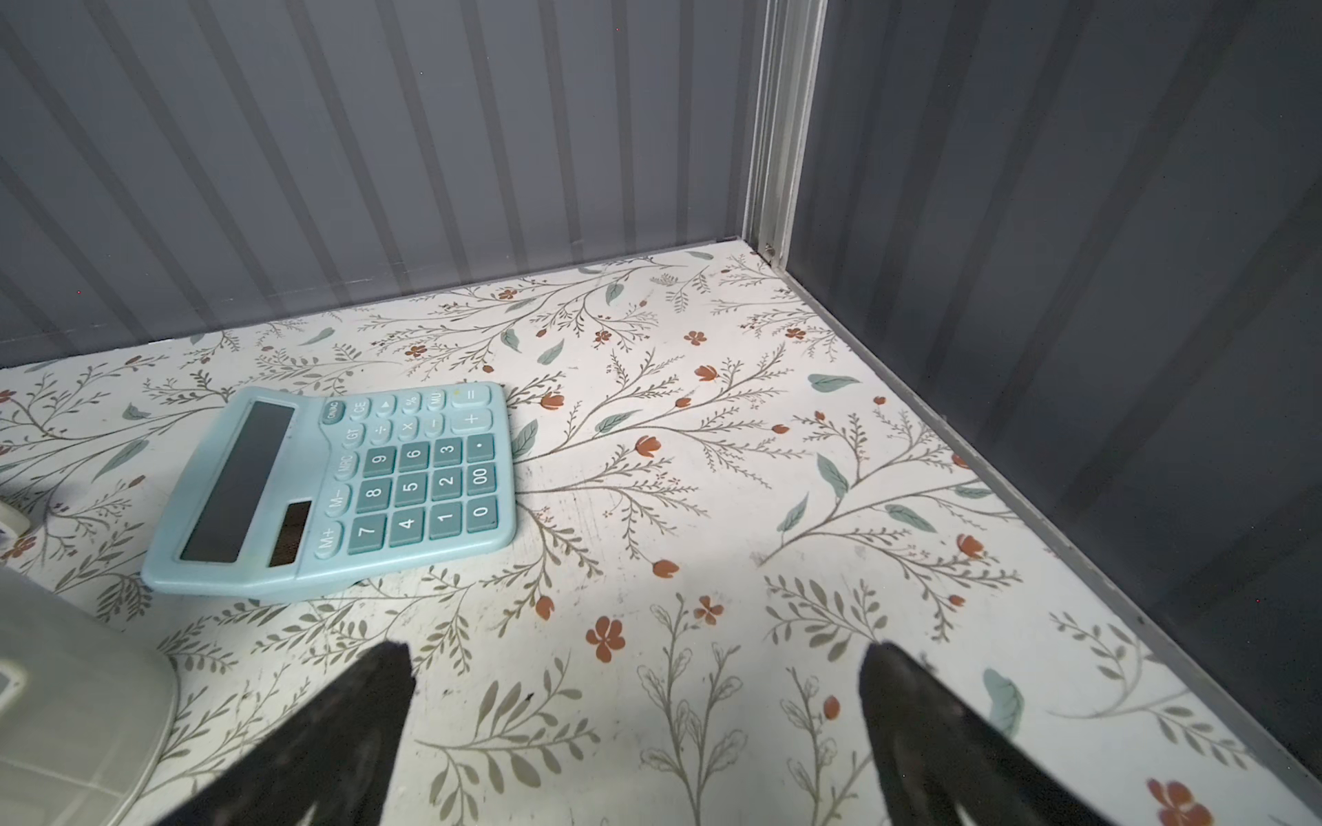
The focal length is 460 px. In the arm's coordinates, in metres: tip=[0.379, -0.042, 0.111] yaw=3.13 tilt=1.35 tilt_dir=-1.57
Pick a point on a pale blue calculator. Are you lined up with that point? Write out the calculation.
Pale blue calculator: at (323, 494)
Where the gripper would land if it went straight down: (643, 804)
Gap right in the image ≈ -0.156 m
Gap up in the image ≈ 0.112 m
Image right, in the arm's axes = (cos(yaw), sin(yaw)) = (cos(3.13), sin(3.13)) = (-1.000, 0.012)
Image up, in the arm's axes = (-sin(yaw), cos(yaw)) = (-0.012, -1.000)
Move = gap right * image right + gap up * image up = -0.156 * (-1.000, 0.012) + 0.112 * (-0.012, -1.000) = (0.155, -0.114) m
New position = tip + move = (0.379, -0.042) + (0.155, -0.114) = (0.534, -0.156) m
Distance to move = sqrt(0.155^2 + (-0.114)^2) = 0.192 m
Lined up (within 0.02 m)? 0.192 >= 0.02, so no
